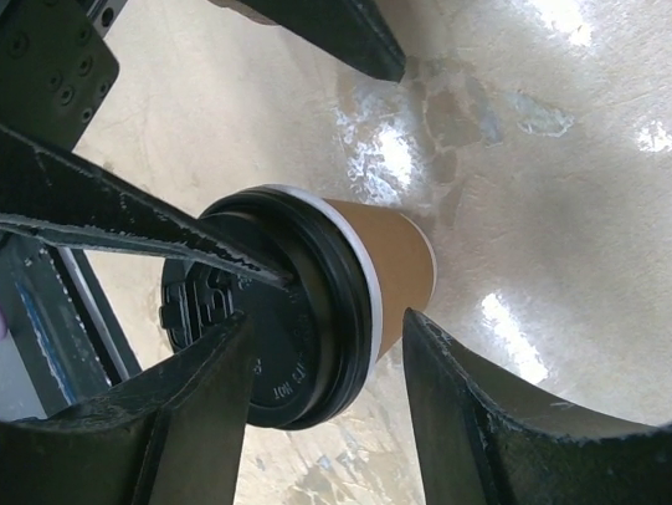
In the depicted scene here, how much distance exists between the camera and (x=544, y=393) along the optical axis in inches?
3.30

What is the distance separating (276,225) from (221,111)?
17.1cm

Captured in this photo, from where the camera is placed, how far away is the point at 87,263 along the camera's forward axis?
0.40m

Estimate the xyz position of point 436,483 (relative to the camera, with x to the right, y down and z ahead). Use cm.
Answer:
(2.1, 4.9, 10.2)

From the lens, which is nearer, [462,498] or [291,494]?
[462,498]

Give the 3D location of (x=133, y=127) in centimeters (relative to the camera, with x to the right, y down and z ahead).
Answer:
(-14.5, -8.9, 34.8)

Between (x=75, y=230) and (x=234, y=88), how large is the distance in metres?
0.21

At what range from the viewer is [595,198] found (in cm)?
20.2

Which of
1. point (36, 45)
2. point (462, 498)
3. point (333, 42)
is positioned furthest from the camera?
point (333, 42)

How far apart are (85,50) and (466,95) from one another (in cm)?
15.7

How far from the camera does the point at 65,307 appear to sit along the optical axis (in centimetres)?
41.8

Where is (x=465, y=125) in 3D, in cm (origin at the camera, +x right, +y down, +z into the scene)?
(5.9, -5.9, 22.6)

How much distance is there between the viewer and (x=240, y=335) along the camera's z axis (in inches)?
4.96

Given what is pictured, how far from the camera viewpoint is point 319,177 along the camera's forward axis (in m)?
0.27

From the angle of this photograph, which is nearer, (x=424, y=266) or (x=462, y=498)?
(x=462, y=498)

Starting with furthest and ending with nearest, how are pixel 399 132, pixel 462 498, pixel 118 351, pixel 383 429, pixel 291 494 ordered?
pixel 118 351
pixel 291 494
pixel 383 429
pixel 399 132
pixel 462 498

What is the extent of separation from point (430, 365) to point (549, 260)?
132 millimetres

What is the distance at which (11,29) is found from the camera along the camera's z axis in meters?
0.11

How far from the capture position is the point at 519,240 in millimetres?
219

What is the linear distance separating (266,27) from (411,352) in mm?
220

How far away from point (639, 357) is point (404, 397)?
0.11m

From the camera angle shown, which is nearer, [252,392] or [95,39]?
[95,39]

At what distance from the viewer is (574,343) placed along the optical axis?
0.697 feet
